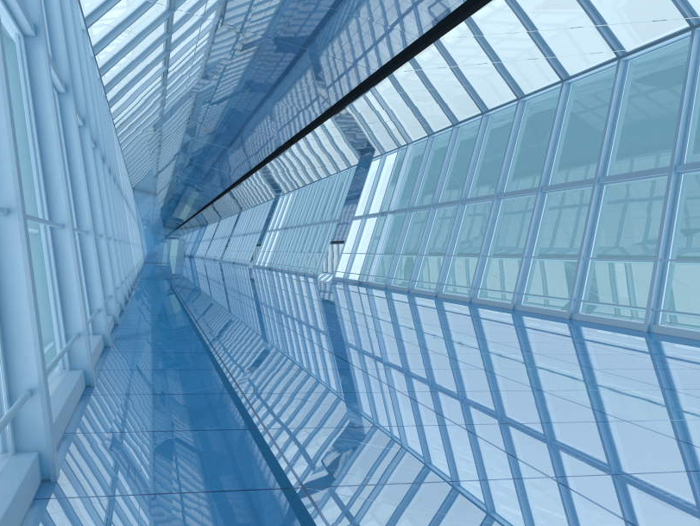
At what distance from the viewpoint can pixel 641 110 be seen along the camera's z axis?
1671 inches

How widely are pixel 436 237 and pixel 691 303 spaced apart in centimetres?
1522

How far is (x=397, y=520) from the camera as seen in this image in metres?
2.79

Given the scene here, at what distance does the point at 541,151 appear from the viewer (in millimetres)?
39279

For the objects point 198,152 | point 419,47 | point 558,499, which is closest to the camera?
point 558,499

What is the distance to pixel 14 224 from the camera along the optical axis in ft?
9.93

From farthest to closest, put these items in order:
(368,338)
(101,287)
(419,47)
(419,47) → (368,338) → (101,287)

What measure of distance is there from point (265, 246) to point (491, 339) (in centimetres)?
3480

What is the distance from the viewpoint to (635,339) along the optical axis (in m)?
9.52

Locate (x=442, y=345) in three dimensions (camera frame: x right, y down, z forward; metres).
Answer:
(0.93, 0.78, 7.99)

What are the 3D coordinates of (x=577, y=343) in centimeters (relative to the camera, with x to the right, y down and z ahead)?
(251, 83, 874)

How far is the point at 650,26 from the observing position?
33.8 ft

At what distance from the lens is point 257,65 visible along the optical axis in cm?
1222

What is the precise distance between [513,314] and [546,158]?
344 cm

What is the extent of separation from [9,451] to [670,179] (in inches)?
2052

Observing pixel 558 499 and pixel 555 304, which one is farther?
pixel 555 304

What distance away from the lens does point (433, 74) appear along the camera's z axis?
11.8 m

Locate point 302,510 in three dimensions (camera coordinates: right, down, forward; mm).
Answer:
(-156, 780, 2862)

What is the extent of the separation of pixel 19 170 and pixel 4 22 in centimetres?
4606

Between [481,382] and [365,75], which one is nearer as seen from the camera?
[481,382]

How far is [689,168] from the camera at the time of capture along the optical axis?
1048cm

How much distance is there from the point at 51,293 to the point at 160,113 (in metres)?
28.5

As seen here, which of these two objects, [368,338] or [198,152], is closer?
[368,338]
